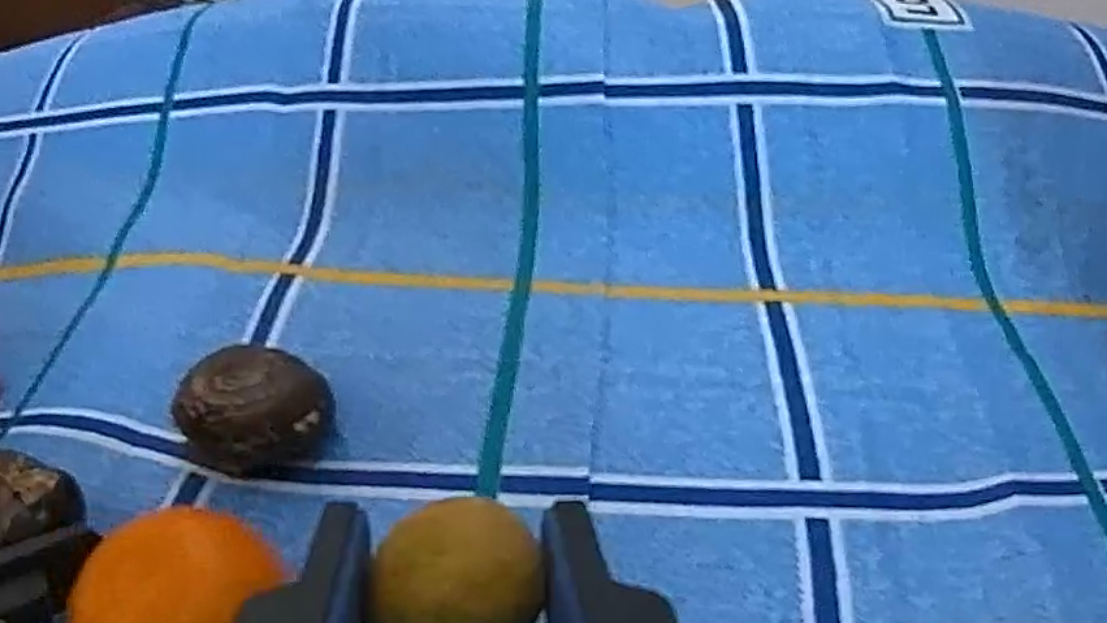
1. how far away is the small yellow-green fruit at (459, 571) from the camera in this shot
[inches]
4.1 in
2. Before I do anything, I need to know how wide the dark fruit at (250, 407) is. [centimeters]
4.0 cm
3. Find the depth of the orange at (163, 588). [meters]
0.133 m
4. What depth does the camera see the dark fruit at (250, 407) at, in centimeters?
19.0 cm
